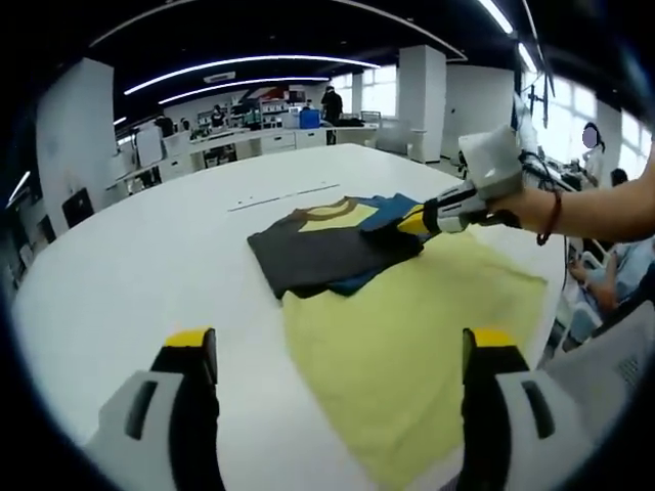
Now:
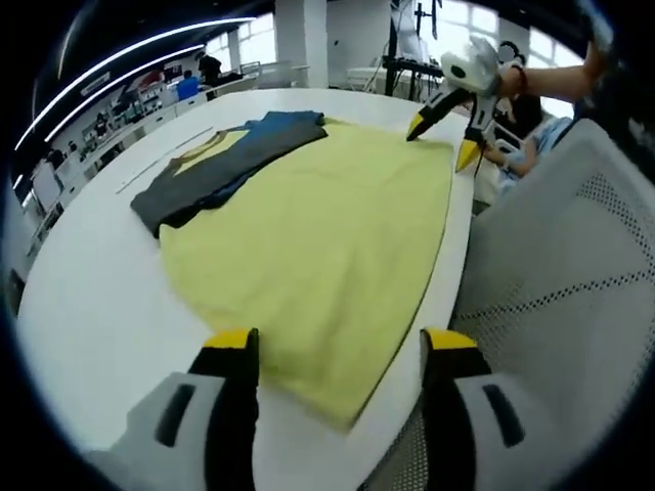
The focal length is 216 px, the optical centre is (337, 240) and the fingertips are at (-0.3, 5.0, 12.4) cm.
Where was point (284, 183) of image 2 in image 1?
[407, 295]
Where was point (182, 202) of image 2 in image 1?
[310, 274]
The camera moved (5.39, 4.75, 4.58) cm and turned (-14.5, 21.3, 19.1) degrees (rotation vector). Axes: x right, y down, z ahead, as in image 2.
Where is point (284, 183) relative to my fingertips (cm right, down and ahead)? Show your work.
Same point in image 1: (407, 295)
Lens distortion: too large to triangulate
Depth by eye ≈ 22.8 cm
Right of the camera ≈ -5.9 cm
Down from the camera ≈ -6.3 cm
From the fingertips = (right, down, depth) - fingertips = (-5.9, -6.3, 22.8) - (-0.3, 5.0, 12.4) = (-5.6, -11.3, 10.4) cm
Between the fingers? no
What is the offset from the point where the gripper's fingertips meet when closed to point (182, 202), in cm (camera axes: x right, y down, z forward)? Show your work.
Same point in image 1: (310, 274)
Lens distortion: too large to triangulate
Depth by eye ≈ 20.1 cm
Right of the camera ≈ -18.0 cm
Down from the camera ≈ -4.5 cm
From the fingertips = (right, down, depth) - fingertips = (-18.0, -4.5, 20.1) - (-0.3, 5.0, 12.4) = (-17.7, -9.5, 7.7) cm
Between the fingers? no
